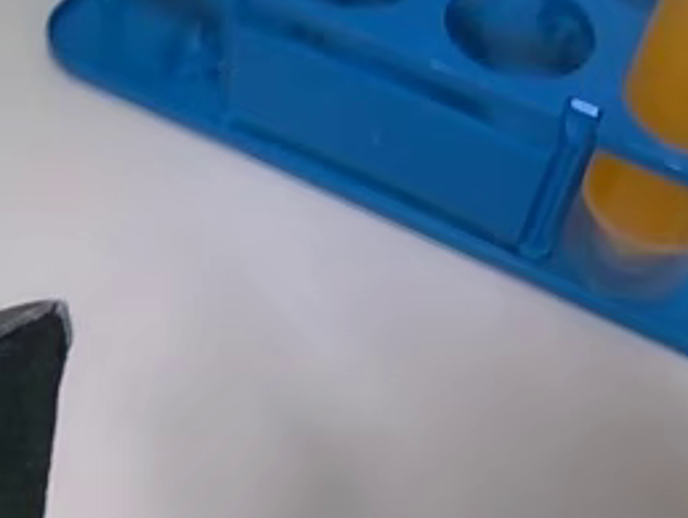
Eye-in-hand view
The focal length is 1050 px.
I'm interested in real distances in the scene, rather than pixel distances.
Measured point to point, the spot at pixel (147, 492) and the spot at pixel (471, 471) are 58 millimeters apart.
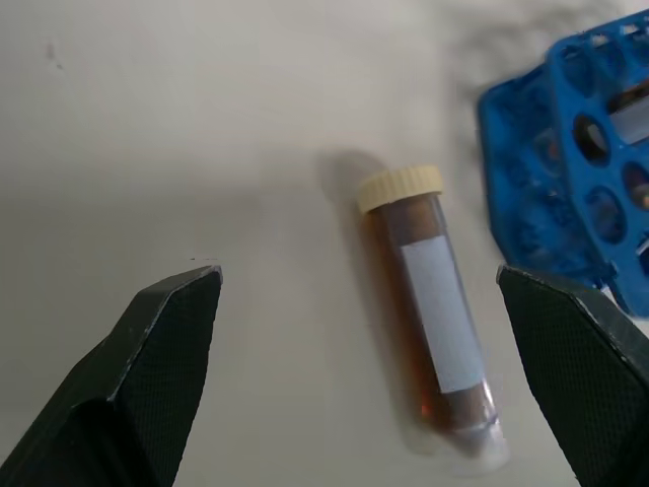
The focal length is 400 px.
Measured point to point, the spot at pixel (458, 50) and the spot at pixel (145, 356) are 246 millimeters apart.
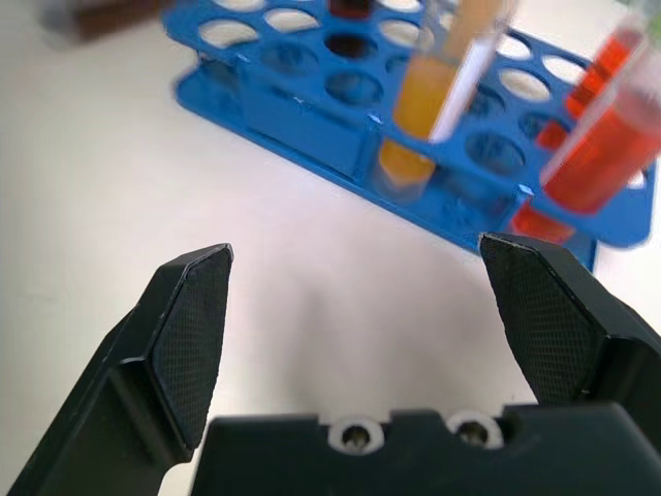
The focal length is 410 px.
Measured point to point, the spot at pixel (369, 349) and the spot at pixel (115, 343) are 120 millimeters apart.
